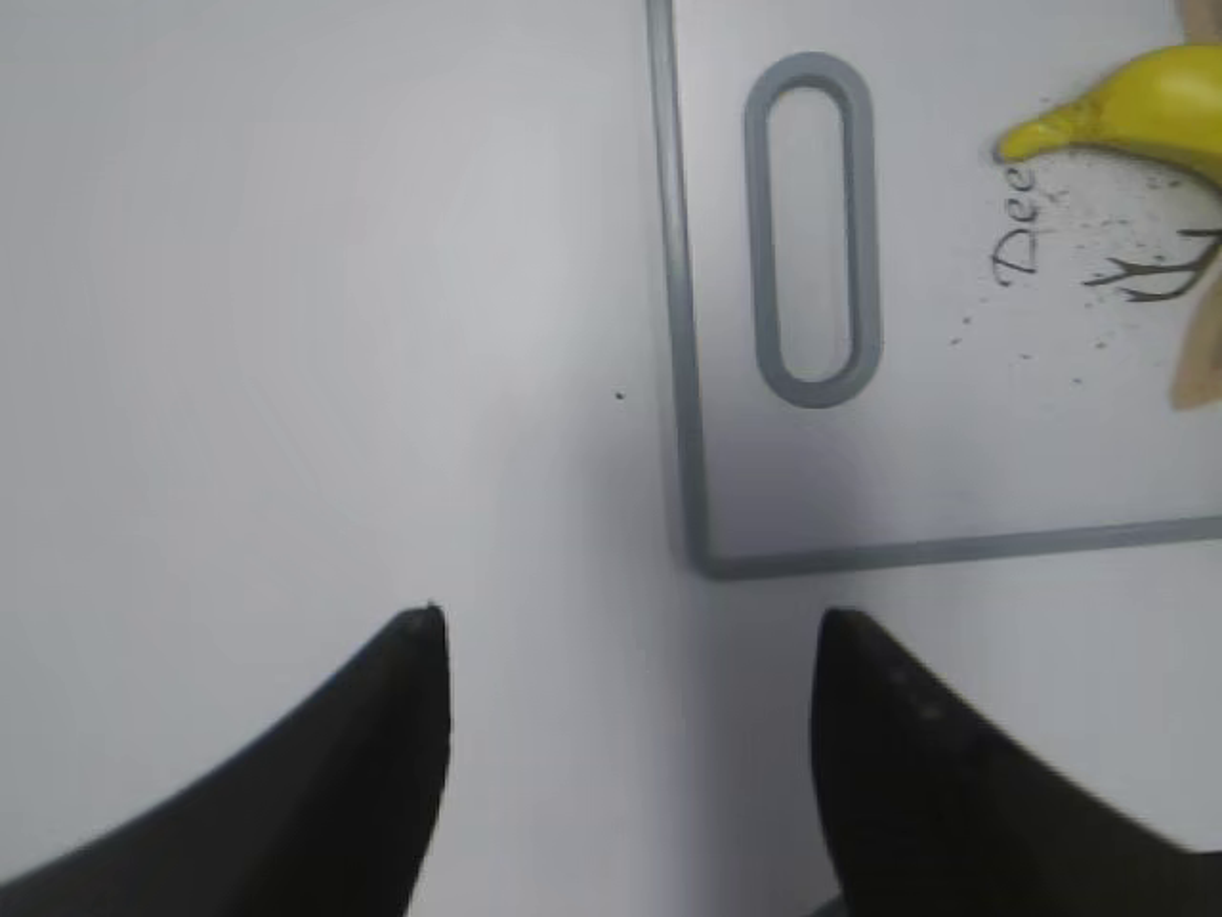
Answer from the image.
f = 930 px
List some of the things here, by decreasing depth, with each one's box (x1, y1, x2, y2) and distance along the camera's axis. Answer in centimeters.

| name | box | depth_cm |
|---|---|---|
| white plastic tray | [651, 0, 1222, 577] | 30.8 |
| yellow banana | [997, 44, 1222, 409] | 26.6 |

